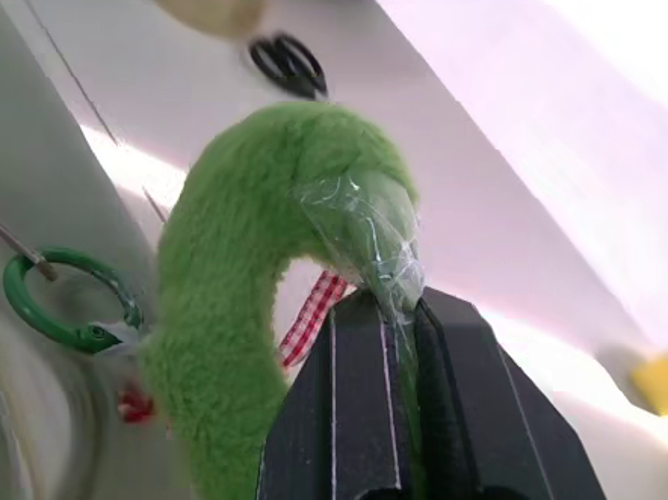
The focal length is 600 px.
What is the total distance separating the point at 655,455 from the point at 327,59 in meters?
0.416

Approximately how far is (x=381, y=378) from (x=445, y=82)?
0.652 m

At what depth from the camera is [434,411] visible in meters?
0.070

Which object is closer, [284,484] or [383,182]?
[284,484]

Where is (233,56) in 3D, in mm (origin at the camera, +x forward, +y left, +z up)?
(456, 76, 146)

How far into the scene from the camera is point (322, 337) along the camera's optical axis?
79 mm

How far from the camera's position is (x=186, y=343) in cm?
10.3

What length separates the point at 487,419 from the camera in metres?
0.064

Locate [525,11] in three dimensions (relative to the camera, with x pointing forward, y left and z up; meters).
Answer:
(0.633, -0.201, 0.251)

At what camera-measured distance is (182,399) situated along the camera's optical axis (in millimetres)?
101

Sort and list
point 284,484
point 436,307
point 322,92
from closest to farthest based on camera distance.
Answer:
point 284,484 < point 436,307 < point 322,92

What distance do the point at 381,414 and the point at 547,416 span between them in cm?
1.9

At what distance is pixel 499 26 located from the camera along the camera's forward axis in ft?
2.129

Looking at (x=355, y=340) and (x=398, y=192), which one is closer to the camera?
(x=355, y=340)

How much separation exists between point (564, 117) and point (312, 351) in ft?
2.072

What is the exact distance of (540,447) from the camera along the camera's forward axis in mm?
62

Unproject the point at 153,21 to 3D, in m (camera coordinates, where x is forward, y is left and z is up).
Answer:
(0.428, 0.129, 0.163)

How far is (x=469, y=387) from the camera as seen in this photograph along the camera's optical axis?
0.068 m

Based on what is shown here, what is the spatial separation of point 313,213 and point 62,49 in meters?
0.328

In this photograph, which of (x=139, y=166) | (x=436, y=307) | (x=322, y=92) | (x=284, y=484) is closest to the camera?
(x=284, y=484)

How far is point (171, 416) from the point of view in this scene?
10.4 centimetres
